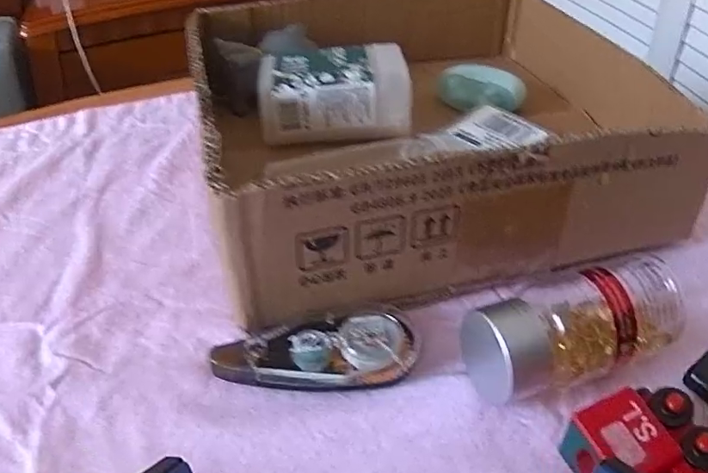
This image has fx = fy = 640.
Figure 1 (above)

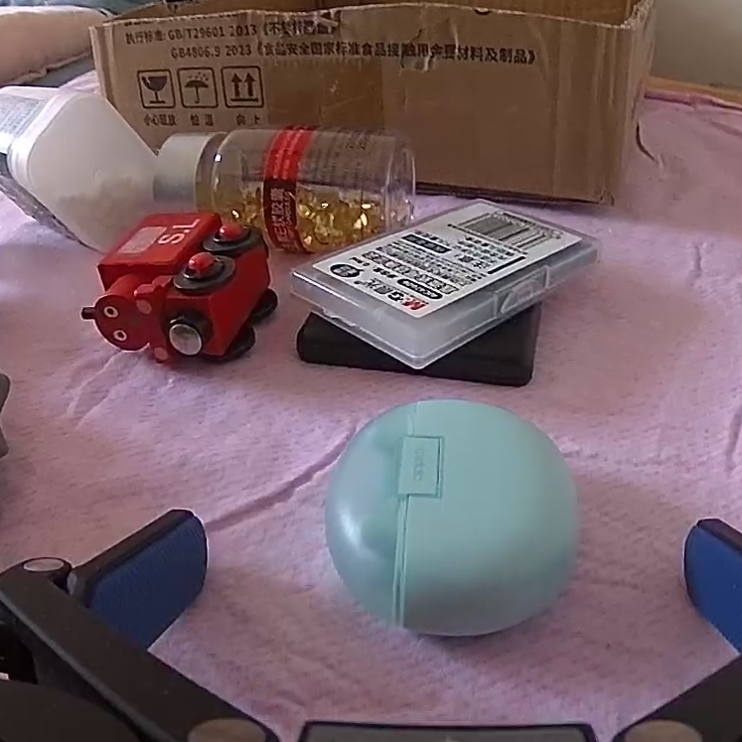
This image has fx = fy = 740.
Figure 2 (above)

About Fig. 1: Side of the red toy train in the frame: right.
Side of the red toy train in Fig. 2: left.
